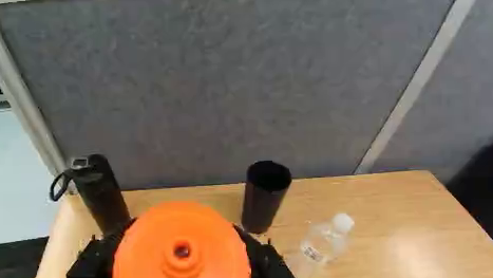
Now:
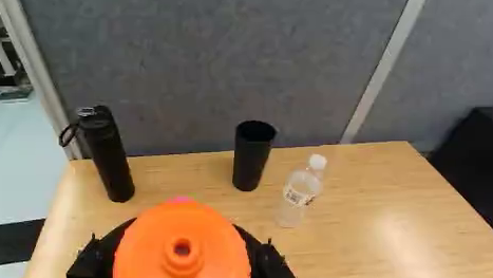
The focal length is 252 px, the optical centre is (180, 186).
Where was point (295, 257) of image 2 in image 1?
out of view
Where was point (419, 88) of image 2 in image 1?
[445, 117]
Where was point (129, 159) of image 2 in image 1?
[127, 195]
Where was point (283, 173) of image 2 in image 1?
[297, 213]
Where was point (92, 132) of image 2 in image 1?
[86, 186]
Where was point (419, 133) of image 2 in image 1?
[441, 162]
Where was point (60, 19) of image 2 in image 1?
[49, 55]
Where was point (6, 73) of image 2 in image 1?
hidden
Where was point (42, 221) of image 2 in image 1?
[41, 240]
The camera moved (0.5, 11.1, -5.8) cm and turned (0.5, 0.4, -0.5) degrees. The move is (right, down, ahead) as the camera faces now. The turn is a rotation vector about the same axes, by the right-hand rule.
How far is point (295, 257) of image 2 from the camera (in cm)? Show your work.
Same point in image 1: out of view, so can't triangulate
Depth ≈ 54.4 cm
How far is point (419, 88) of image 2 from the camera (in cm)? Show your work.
Same point in image 1: (445, 117)
Lens distortion: too large to triangulate
Depth ≈ 69.6 cm
